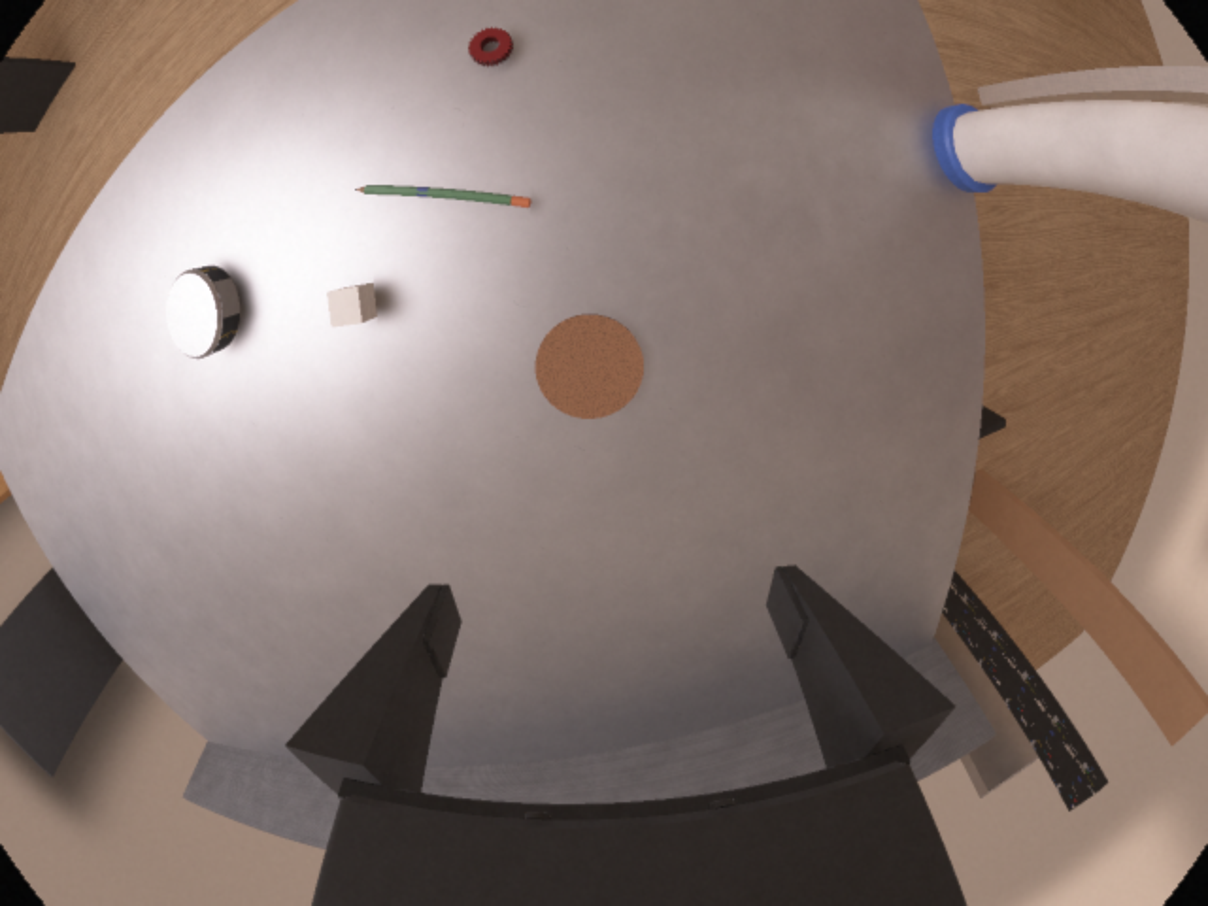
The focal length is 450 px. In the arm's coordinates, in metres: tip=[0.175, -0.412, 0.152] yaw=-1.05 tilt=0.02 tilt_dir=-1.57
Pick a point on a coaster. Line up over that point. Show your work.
Coaster: at (589, 367)
Going straight down, the gripper lands at: (592, 372)
Offset right in the picture ≈ -0.003 m
Offset up in the picture ≈ 0.005 m
Picture right, in the arm's axes = (cos(yaw), sin(yaw)) = (cos(-1.05), sin(-1.05)) = (0.498, -0.867)
Picture up, in the arm's axes = (-sin(yaw), cos(yaw)) = (0.867, 0.498)
Move = offset right × picture right + offset up × picture up = -0.003 × (0.498, -0.867) + 0.005 × (0.867, 0.498) = (0.003, 0.005) m
Goal = tip + move = (0.175, -0.412) + (0.003, 0.005) = (0.178, -0.407) m
Length of the move = √(0.003² + 0.005²) = 0.006 m
Lined up before the move (within 0.02 m)? 0.006 < 0.02, so yes
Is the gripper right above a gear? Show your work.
Gear: at (493, 55)
Going straight down, the gripper lands at: (592, 372)
Offset right in the picture ≈ -0.062 m
Offset up in the picture ≈ 0.259 m
Picture right, in the arm's axes = (cos(yaw), sin(yaw)) = (cos(-1.05), sin(-1.05)) = (0.498, -0.867)
Picture up, in the arm's axes = (-sin(yaw), cos(yaw)) = (0.867, 0.498)
Move = offset right × picture right + offset up × picture up = -0.062 × (0.498, -0.867) + 0.259 × (0.867, 0.498) = (0.194, 0.183) m
Goal = tip + move = (0.175, -0.412) + (0.194, 0.183) = (0.369, -0.229) m
Length of the move = √(0.194² + 0.183²) = 0.267 m
Lined up (within 0.02 m)? 0.267 ≥ 0.02, so no
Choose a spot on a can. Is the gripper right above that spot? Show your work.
Can: at (202, 310)
Going straight down, the gripper lands at: (592, 372)
Offset right in the picture ≈ -0.341 m
Offset up in the picture ≈ 0.105 m
Picture right, in the arm's axes = (cos(yaw), sin(yaw)) = (cos(-1.05), sin(-1.05)) = (0.498, -0.867)
Picture up, in the arm's axes = (-sin(yaw), cos(yaw)) = (0.867, 0.498)
Move = offset right × picture right + offset up × picture up = -0.341 × (0.498, -0.867) + 0.105 × (0.867, 0.498) = (-0.079, 0.348) m
Goal = tip + move = (0.175, -0.412) + (-0.079, 0.348) = (0.096, -0.064) m
Length of the move = √((-0.079)² + 0.348²) = 0.357 m
Lined up (within 0.02 m)? 0.357 ≥ 0.02, so no
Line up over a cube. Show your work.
Cube: at (352, 304)
Going straight down, the gripper lands at: (592, 372)
Offset right in the picture ≈ -0.180 m
Offset up in the picture ≈ 0.078 m
Picture right, in the arm's axes = (cos(yaw), sin(yaw)) = (cos(-1.05), sin(-1.05)) = (0.498, -0.867)
Picture up, in the arm's axes = (-sin(yaw), cos(yaw)) = (0.867, 0.498)
Move = offset right × picture right + offset up × picture up = -0.180 × (0.498, -0.867) + 0.078 × (0.867, 0.498) = (-0.022, 0.195) m
Goal = tip + move = (0.175, -0.412) + (-0.022, 0.195) = (0.153, -0.217) m
Length of the move = √((-0.022)² + 0.195²) = 0.196 m
Lined up before the move (within 0.02 m)? 0.196 ≥ 0.02, so no
